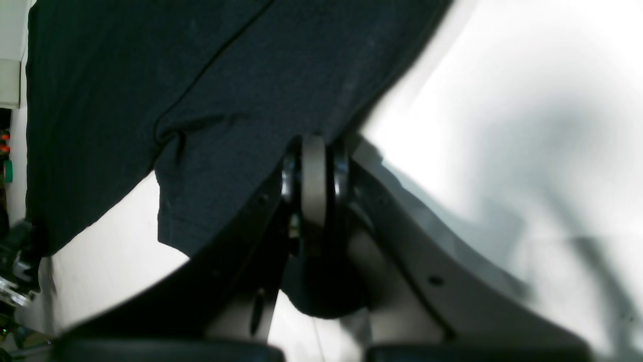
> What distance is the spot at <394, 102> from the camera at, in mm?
103 mm.
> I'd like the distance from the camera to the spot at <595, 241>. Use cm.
7.5 cm.
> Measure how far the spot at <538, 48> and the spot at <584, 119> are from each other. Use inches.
0.9 in.
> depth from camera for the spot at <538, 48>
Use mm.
78 mm.
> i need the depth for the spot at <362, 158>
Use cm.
10.9 cm.
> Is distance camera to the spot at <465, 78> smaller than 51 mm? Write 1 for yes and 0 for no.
0
